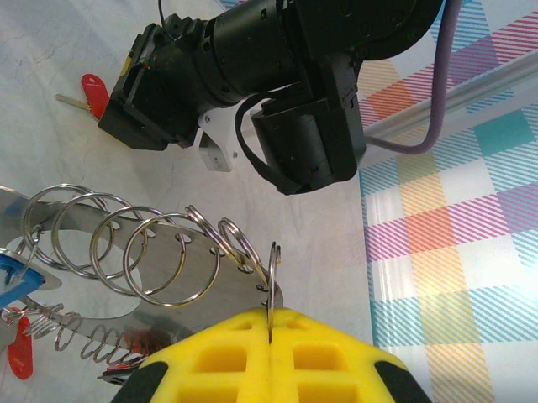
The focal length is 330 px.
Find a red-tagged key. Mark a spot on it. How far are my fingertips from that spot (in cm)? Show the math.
Where the fingertips would meet: pixel (270, 327), depth ~ 9.3 cm
Red-tagged key: pixel (94, 87), depth ~ 31.5 cm
Ahead = object depth - fingertip depth = 31.5 - 9.3 = 22.2 cm
Right of the fingertips ~ -16.5 cm
Down from the fingertips ~ -14.6 cm
Total distance = sqrt(ahead**2 + right**2 + down**2) = sqrt(22.2**2 + (-16.5)**2 + (-14.6)**2) = 31.3 cm
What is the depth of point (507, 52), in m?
0.665
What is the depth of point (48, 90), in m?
0.283
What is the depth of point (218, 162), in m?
0.314
